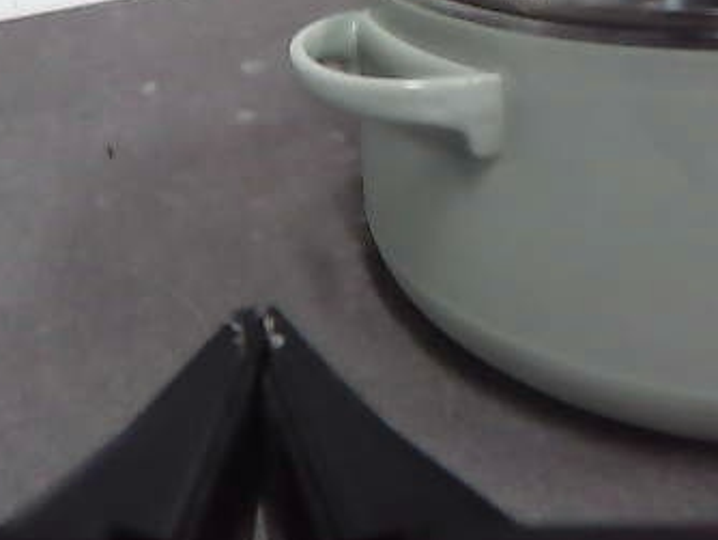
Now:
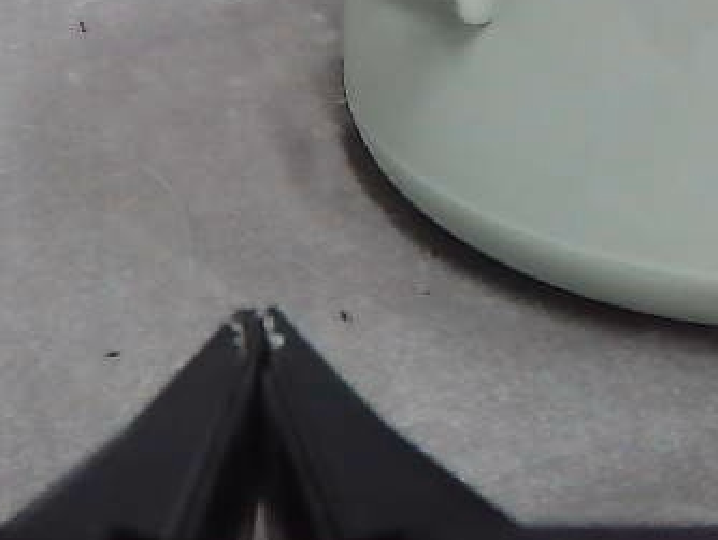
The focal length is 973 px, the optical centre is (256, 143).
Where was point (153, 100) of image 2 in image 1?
[180, 223]
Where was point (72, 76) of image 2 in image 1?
[100, 202]
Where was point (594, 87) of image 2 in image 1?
[604, 216]
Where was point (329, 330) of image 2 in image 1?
hidden
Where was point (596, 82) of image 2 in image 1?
[606, 212]
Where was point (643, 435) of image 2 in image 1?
out of view
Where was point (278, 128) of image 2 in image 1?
[302, 249]
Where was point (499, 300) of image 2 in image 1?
[527, 422]
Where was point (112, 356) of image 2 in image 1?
hidden
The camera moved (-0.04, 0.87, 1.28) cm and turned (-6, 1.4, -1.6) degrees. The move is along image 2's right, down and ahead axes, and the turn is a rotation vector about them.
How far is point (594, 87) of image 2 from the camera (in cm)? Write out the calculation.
Match in image 1: (604, 216)
Lens distortion: small
Without the rotation = (604, 216) rotated by (6, -1.4, 1.6) degrees = (576, 123)
Disparity in y = 123 - 87 = 36 px
Pixels from centre = 123 - 143 = -20 px
Depth = (focal length × move down - pixels from centre × move ahead) / disparity = (973 × 0.87 - (-20) × 1.28) / 36 = (846.51 - (-25.6)) / 36 = 872.11 / 36 = 24.2 cm
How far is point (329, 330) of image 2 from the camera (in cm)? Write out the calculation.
Match in image 1: hidden, so can't triangulate
Depth by eye ≈ 30.4 cm
